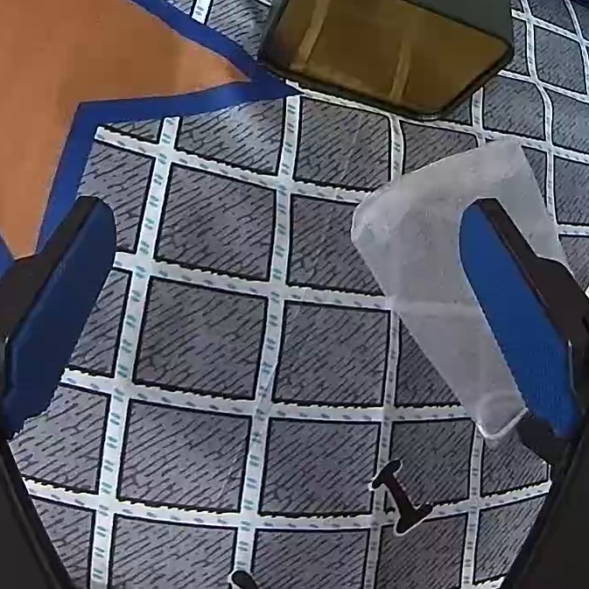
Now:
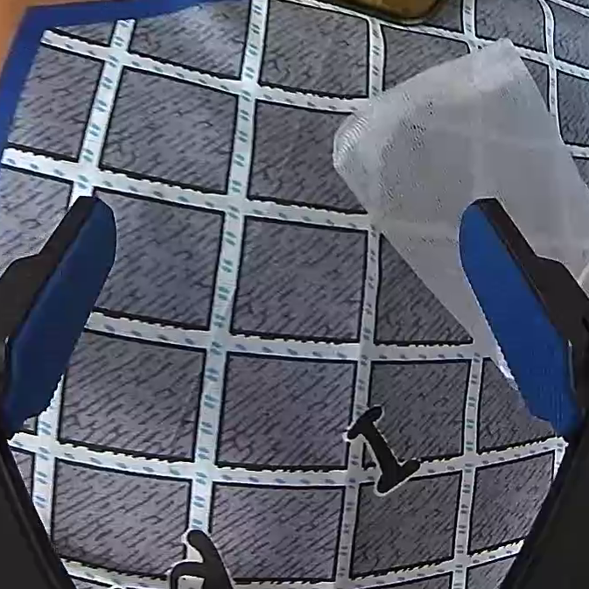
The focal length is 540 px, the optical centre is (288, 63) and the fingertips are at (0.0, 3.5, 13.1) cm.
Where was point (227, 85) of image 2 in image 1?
[266, 180]
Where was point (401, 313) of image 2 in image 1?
[417, 380]
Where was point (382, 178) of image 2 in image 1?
[401, 258]
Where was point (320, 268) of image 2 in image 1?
[350, 344]
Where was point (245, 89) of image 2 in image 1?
[282, 184]
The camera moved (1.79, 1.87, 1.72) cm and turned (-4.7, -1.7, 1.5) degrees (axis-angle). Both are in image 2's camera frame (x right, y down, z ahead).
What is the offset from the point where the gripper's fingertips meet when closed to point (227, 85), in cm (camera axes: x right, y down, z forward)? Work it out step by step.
Same point in image 1: (266, 180)
Lens distortion: small
Corrected for the turn = (266, 180) rotated by (4.7, 1.7, -1.5) degrees = (285, 135)
Disparity in x = 285 − 227 = 58 px
Pixels from centre = 285 − 288 = -3 px
Depth = (focal length × move right − pixels from centre × move ahead) ÷ disparity = (540 × 1.79 − (-3) × 1.72) ÷ 58 = (966.6 − (-5.16)) ÷ 58 = 971.76 ÷ 58 = 16.8 cm
Right of the camera = (x − centre x) × depth ÷ focal length = (227 − 288) × 16.8 ÷ 540 = -1.9 cm
Down from the camera = (y − centre y) × depth ÷ focal length = (85 − 63) × 16.8 ÷ 540 = 0.7 cm
Offset = (right, down, depth) − fingertips = (-1.9, 0.7, 16.8) − (0.0, 3.5, 13.1) = (-1.9, -2.8, 3.7) cm
Between the fingers? no
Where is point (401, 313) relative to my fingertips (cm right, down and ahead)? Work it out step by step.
Same point in image 1: (417, 380)
Lens distortion: too large to triangulate
Estimated depth ≈ 14.9 cm
Right of the camera ≈ 3.4 cm
Down from the camera ≈ 7.6 cm
Offset = (right, down, depth) − fingertips = (3.4, 7.6, 14.9) − (0.0, 3.5, 13.1) = (3.4, 4.1, 1.8) cm
Between the fingers? no
